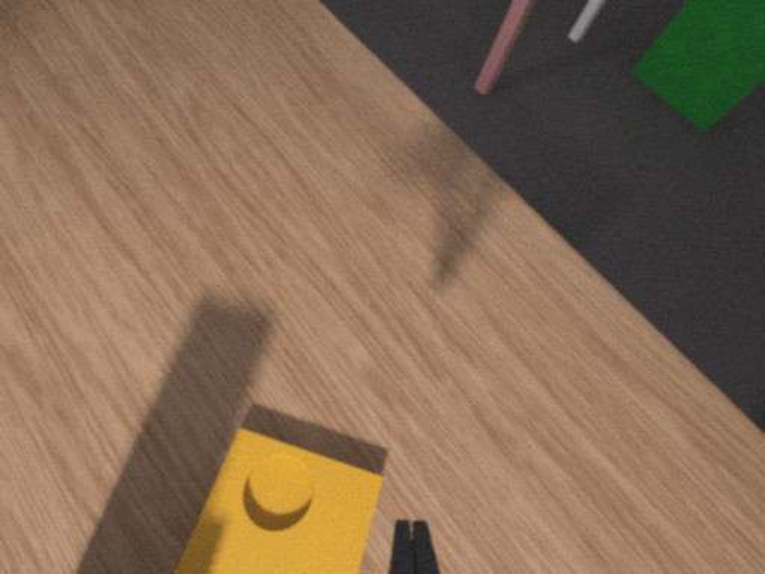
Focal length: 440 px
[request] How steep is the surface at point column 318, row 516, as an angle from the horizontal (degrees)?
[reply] 0
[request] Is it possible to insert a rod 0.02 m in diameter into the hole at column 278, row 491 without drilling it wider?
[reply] Yes
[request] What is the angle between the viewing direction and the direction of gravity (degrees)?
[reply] 30
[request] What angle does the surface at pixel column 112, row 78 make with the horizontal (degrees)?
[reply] 0
